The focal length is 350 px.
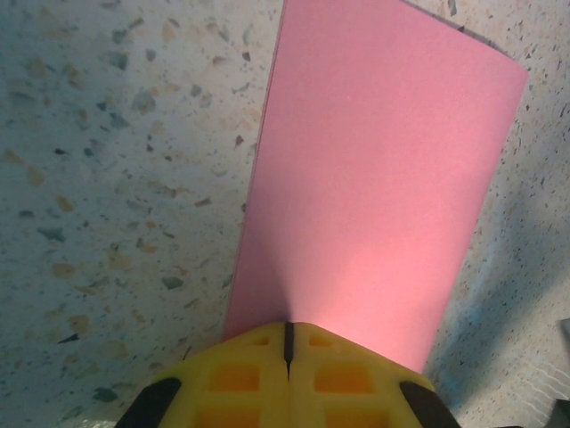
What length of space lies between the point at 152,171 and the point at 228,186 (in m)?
0.01

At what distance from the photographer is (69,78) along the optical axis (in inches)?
2.00

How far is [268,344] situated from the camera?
77 mm

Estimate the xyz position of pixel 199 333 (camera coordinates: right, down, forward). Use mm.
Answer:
(-19, 27, 78)

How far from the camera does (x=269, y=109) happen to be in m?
0.07

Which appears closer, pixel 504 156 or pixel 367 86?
pixel 367 86

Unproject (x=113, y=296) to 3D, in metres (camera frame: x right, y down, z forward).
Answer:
(-0.032, 0.016, 0.065)

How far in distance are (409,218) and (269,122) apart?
61 millimetres

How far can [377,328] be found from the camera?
12.0 cm

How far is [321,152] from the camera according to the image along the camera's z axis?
0.268ft

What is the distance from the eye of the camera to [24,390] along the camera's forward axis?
0.200 feet

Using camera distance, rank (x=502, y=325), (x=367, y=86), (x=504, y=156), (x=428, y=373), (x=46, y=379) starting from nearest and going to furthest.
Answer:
(x=46, y=379), (x=367, y=86), (x=504, y=156), (x=428, y=373), (x=502, y=325)

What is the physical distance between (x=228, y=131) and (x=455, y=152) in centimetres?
8.1

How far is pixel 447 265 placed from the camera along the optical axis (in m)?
0.14

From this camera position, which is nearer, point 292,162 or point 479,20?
point 292,162

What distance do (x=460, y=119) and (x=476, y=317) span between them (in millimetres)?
109

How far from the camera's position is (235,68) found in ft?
0.21

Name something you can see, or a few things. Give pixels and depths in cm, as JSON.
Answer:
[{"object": "paper", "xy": [374, 178], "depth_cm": 9.5}]
